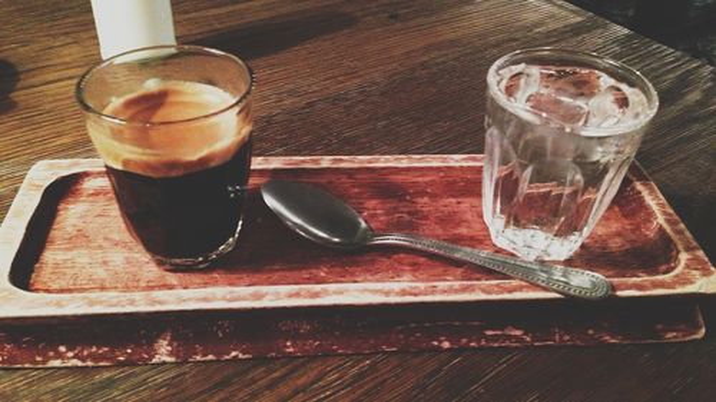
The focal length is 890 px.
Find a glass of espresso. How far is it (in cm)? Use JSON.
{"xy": [173, 146], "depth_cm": 29.8}
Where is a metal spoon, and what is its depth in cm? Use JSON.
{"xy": [358, 235], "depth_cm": 33.0}
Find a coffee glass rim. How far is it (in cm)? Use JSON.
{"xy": [159, 49], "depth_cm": 32.9}
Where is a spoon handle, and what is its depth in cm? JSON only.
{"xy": [511, 268], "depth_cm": 31.5}
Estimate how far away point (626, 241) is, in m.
0.34
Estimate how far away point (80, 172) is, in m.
0.36
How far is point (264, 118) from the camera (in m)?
0.42
